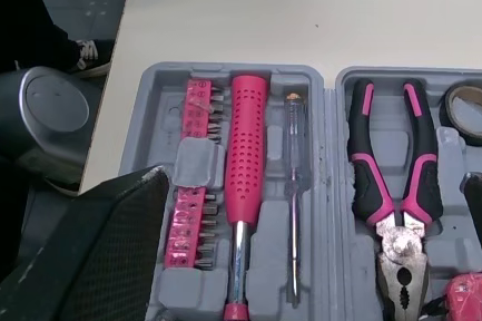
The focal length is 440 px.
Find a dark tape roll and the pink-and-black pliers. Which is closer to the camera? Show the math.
Dark tape roll: at (469, 93), depth ≈ 28.2 cm
Pink-and-black pliers: at (402, 261), depth ≈ 22.3 cm
Depths: 22.3 < 28.2
Answer: pink-and-black pliers
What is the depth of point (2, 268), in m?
0.31
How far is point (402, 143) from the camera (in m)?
0.27
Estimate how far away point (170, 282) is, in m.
0.22
